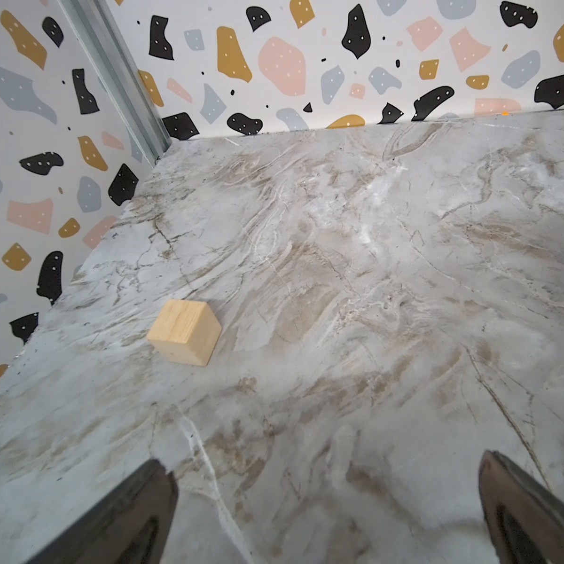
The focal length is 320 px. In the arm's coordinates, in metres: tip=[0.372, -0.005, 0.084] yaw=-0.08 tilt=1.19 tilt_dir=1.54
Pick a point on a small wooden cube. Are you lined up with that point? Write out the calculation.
Small wooden cube: at (186, 330)
Where the gripper would land if lowered vertically: (344, 517)
Gap right in the picture ≈ -0.093 m
Gap up in the picture ≈ 0.090 m
Picture right, in the arm's axes = (cos(yaw), sin(yaw)) = (cos(-0.08), sin(-0.08)) = (0.997, -0.080)
Picture up, in the arm's axes = (-sin(yaw), cos(yaw)) = (0.080, 0.997)
Move = gap right * picture right + gap up * picture up = -0.093 * (0.997, -0.080) + 0.090 * (0.080, 0.997) = (-0.086, 0.097) m
Target = tip + move = (0.372, -0.005) + (-0.086, 0.097) = (0.286, 0.092) m
Length of the move = sqrt((-0.086)^2 + 0.097^2) = 0.130 m
Lined up (within 0.02 m)? 0.130 >= 0.02, so no
